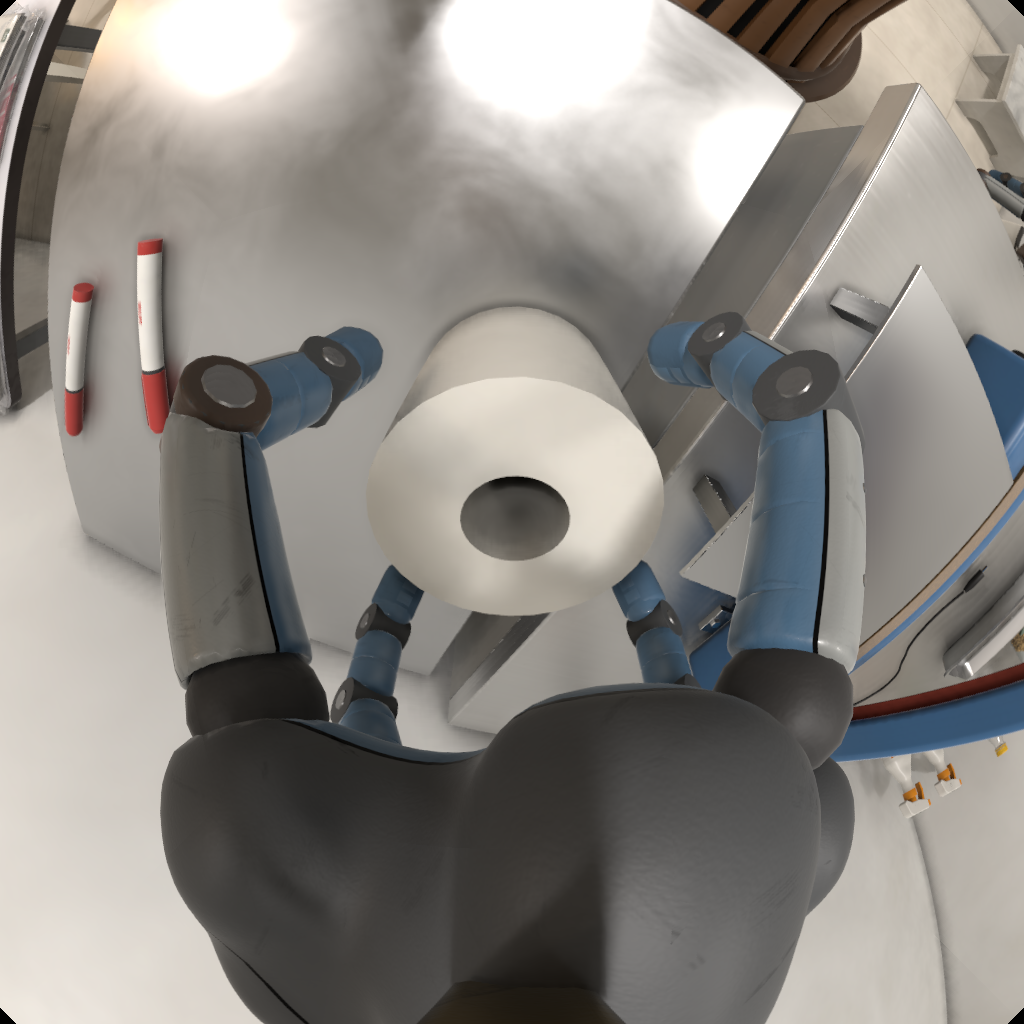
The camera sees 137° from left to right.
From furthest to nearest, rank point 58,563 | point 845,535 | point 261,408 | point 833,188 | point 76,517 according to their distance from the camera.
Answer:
point 76,517 → point 58,563 → point 833,188 → point 261,408 → point 845,535

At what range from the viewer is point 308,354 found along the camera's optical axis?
0.329ft

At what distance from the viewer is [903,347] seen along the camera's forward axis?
8.9 cm

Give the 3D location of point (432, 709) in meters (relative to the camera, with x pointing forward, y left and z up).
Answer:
(0.411, 0.083, -0.206)

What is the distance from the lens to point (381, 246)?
7.29 inches

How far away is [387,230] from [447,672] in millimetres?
423

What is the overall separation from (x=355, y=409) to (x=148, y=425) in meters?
0.17

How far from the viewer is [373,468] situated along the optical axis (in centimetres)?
14.1

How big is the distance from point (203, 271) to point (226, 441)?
21.9 centimetres

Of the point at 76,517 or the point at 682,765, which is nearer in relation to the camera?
the point at 682,765

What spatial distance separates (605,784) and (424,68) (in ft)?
0.85

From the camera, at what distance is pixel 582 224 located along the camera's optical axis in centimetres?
17.9

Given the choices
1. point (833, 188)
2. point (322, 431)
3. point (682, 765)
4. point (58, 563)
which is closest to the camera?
point (682, 765)

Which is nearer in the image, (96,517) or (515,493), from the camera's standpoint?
(515,493)

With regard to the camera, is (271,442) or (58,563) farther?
(58,563)

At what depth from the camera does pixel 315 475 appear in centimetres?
27.4

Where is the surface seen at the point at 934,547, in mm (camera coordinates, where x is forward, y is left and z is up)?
(144, -217, -18)

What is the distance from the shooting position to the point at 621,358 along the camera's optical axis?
0.23 meters

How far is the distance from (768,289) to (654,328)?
6.8cm

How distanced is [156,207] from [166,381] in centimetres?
12.0

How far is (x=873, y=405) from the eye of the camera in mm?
102

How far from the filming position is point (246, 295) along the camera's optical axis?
194mm

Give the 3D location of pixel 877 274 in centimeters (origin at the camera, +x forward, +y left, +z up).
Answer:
(13.5, -18.2, 11.8)
